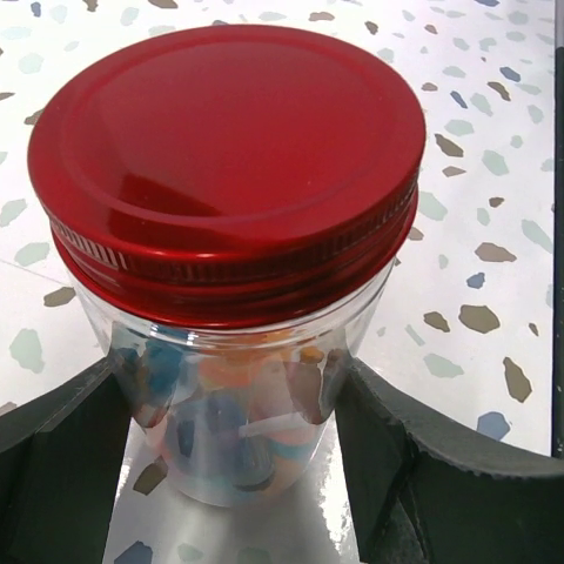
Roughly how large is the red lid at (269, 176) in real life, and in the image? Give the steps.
Physical size ≈ 5.4 cm
Edge pixels: (31, 176), (416, 176)
Apparent size = 416 - 31 = 385 px
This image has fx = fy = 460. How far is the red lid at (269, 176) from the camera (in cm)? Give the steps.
Depth = focal length * physical size / apparent size = 460 * 5.4 / 385 = 6.5 cm
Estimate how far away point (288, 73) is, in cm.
7.9
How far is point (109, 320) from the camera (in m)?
0.07
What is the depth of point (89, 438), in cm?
10.5
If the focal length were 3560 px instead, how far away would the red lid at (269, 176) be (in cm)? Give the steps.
Depth = focal length * physical size / apparent size = 3560 * 5.4 / 385 = 49.9 cm
